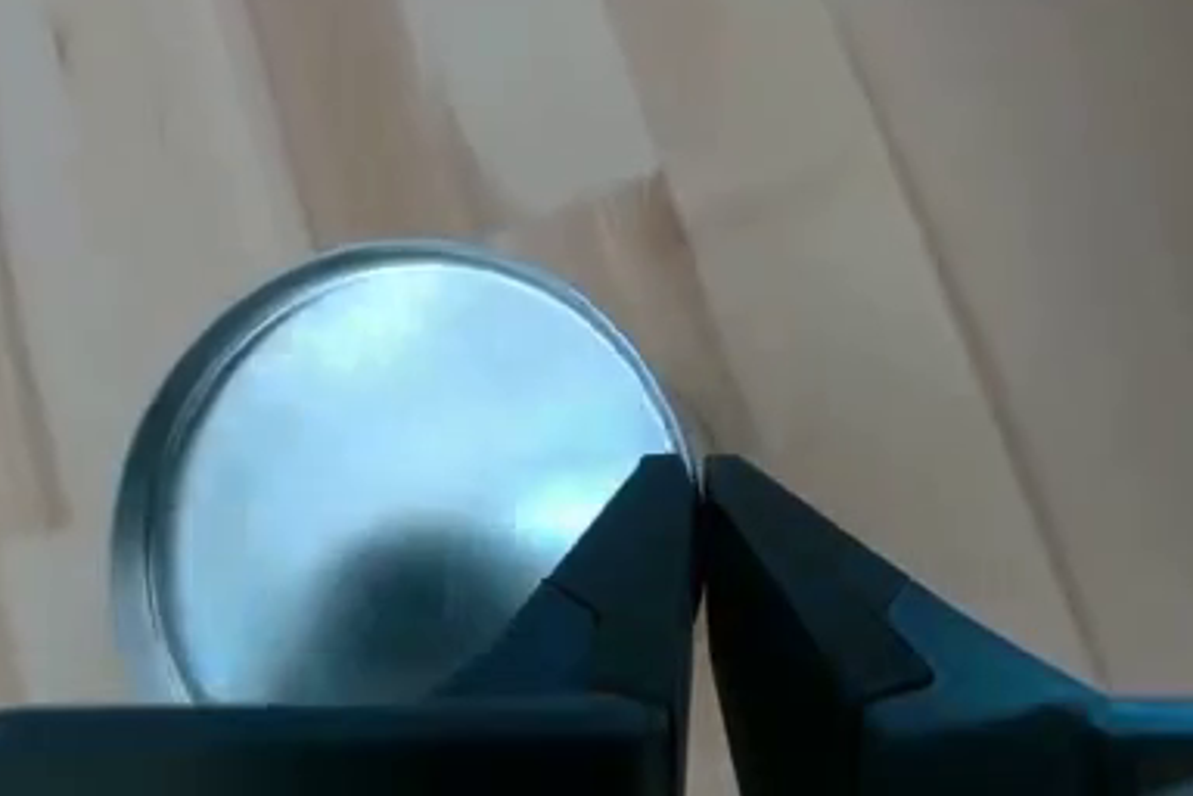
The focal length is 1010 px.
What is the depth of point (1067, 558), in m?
0.186
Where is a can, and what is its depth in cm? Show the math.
Pixel: (408, 415)
Edges: (135, 676), (573, 289)
Size in the image = √((573 − 135)² + (676 − 289)²) = 584 px
Actual size ≈ 6.9 cm
Depth = focal length × actual size / size in the image = 1010 × 6.9 / 584 = 11.9 cm
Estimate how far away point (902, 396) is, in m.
0.196
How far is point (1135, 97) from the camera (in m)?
0.193
